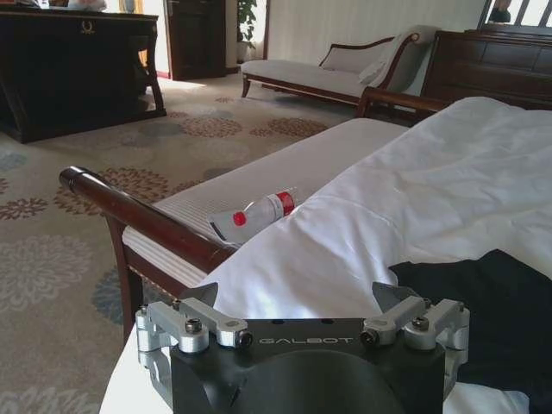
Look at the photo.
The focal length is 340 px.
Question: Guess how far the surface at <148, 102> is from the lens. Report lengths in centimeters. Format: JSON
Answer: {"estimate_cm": 312}

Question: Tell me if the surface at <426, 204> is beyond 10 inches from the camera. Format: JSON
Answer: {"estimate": true}

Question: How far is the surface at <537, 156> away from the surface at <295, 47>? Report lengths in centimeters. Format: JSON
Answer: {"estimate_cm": 364}

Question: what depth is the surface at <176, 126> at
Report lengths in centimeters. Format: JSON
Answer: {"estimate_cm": 280}

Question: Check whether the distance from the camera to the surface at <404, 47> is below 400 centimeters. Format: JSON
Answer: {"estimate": true}

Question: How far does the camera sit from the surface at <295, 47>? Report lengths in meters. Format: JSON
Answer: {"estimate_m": 4.01}

